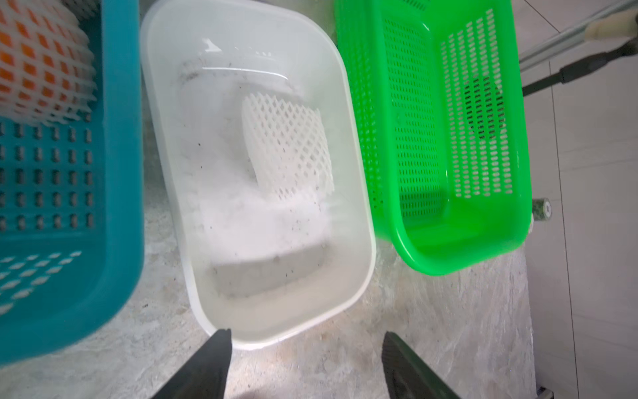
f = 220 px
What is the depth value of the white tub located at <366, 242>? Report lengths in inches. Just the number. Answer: 8.5
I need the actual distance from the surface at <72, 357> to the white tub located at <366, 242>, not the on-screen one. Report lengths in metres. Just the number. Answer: 0.241
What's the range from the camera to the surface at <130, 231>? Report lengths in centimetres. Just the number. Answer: 9.9
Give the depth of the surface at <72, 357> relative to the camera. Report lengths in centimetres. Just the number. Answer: 15.8
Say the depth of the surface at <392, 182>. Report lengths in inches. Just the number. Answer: 7.2
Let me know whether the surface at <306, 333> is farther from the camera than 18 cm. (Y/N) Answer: Y
